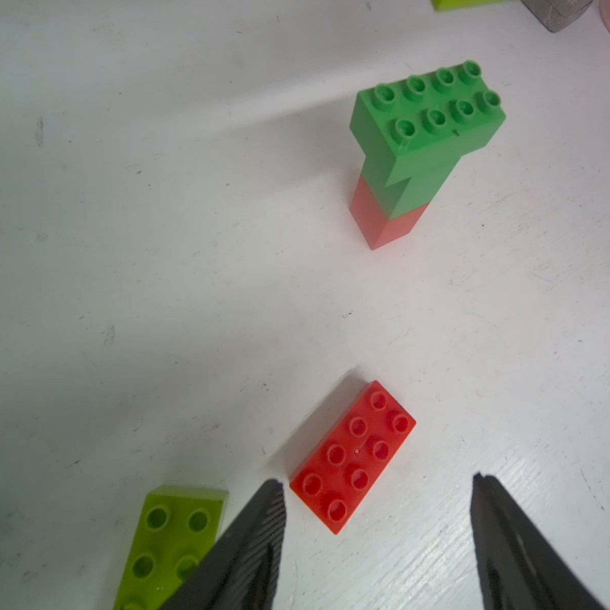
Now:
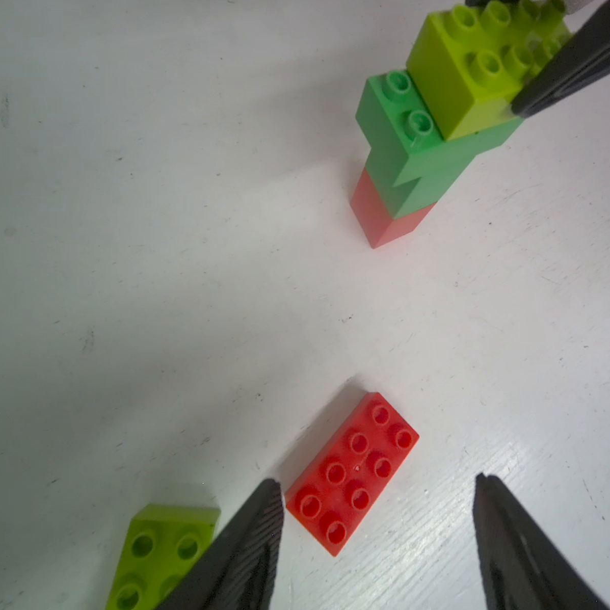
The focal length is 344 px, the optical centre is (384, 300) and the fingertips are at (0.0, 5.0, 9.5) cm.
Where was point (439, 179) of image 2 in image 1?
[428, 180]
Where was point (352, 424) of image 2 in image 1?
[352, 409]
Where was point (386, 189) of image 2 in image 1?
[379, 190]
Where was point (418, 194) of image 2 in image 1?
[409, 194]
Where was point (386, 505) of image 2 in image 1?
[386, 490]
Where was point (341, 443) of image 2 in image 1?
[341, 427]
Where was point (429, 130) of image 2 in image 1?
[414, 134]
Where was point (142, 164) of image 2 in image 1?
[159, 176]
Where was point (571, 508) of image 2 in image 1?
[569, 498]
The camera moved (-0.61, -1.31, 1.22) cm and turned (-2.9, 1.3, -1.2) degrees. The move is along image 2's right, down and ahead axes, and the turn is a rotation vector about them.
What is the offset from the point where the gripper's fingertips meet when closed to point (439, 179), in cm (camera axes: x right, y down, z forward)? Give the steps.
Match in image 1: (428, 180)
Lens distortion: small
Corrected for the turn = (428, 180) rotated by (2.9, -1.3, 1.2) degrees = (424, 161)
Shift in y = 161 - 179 = -18 px
Pixels from centre = 161 - 300 = -139 px
Depth = (focal length · move down - pixels from centre · move ahead) / shift = (344 · (-1.31) - (-139) · 1.22) / (-18) = (-450.64 - (-169.58)) / (-18) = -281.06 / (-18) = 15.6 cm
Right of the camera ≈ 2.5 cm
Down from the camera ≈ -5.2 cm
Offset = (right, down, depth) - fingertips = (2.5, -5.2, 15.6) - (0.0, 5.0, 9.5) = (2.5, -10.2, 6.1) cm
Would the fingertips close on that exact spot? no
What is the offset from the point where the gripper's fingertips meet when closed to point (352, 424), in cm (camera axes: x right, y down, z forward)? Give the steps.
Match in image 1: (352, 409)
Lens distortion: small
Corrected for the turn = (352, 409) rotated by (2.9, -1.3, 1.2) degrees = (343, 390)
Shift in y = 390 - 424 = -34 px
Pixels from centre = 390 - 300 = 90 px
Depth = (focal length · move down - pixels from centre · move ahead) / shift = (344 · (-1.31) - 90 · 1.22) / (-34) = (-450.64 - 109.8) / (-34) = -560.44 / (-34) = 16.5 cm
Right of the camera ≈ -1.5 cm
Down from the camera ≈ 5.6 cm
Offset = (right, down, depth) - fingertips = (-1.5, 5.6, 16.5) - (0.0, 5.0, 9.5) = (-1.5, 0.6, 7.0) cm
Would the fingertips close on that exact spot? no
